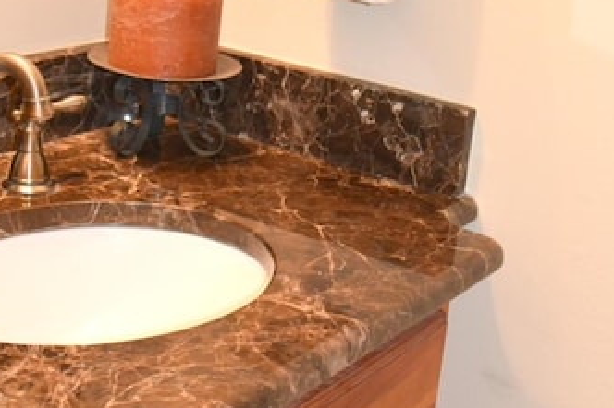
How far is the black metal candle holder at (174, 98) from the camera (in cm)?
158.2
